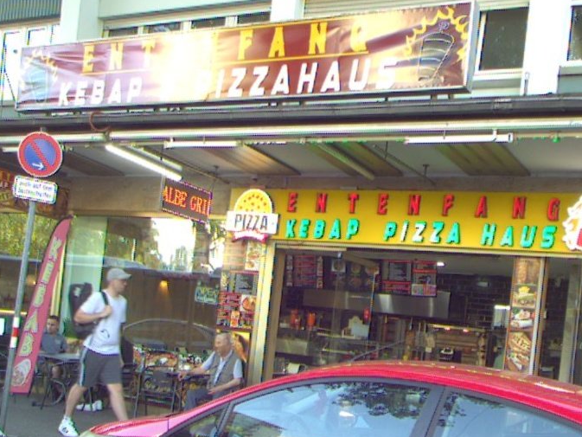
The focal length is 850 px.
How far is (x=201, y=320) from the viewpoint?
1545 cm

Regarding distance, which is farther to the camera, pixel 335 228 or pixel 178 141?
pixel 335 228

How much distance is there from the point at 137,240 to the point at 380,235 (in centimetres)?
493

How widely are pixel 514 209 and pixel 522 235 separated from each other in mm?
319

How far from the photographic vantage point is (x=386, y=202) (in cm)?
1058

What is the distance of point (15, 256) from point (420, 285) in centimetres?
1248

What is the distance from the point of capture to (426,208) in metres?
10.3

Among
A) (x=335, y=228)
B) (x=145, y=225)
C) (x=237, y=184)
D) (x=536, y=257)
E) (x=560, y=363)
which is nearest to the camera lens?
(x=536, y=257)

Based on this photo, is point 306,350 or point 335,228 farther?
point 306,350

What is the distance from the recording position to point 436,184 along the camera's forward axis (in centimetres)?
1034

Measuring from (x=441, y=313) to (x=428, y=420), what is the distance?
11.4 metres

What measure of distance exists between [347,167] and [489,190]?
68.9 inches

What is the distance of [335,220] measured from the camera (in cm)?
1090

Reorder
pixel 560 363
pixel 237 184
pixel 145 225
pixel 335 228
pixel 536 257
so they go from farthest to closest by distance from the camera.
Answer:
1. pixel 145 225
2. pixel 560 363
3. pixel 237 184
4. pixel 335 228
5. pixel 536 257

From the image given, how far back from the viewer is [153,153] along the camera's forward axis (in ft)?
36.1

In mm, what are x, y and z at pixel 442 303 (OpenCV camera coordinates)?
(2722, 1463, 15308)

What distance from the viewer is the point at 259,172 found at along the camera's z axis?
448 inches

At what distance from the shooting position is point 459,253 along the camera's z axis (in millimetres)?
10055

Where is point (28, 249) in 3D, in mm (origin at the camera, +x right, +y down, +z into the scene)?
(-6581, 764, 21492)

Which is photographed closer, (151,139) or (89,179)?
(151,139)

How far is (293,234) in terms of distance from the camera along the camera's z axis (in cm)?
1111

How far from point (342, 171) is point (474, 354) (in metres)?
6.19

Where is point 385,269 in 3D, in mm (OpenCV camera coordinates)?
(1548, 821, 14100)
